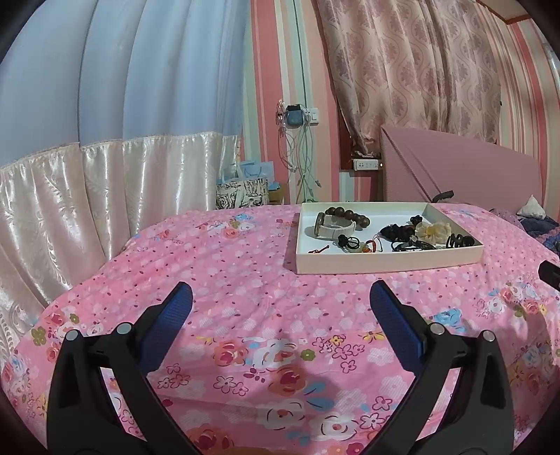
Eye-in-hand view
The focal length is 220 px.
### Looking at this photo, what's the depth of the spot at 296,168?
~118 centimetres

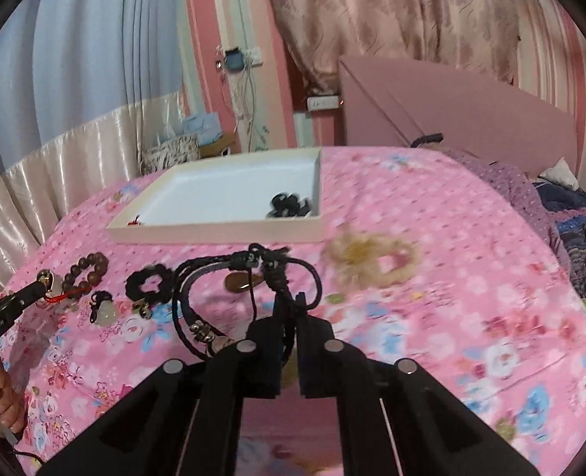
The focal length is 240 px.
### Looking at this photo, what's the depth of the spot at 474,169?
~64 centimetres

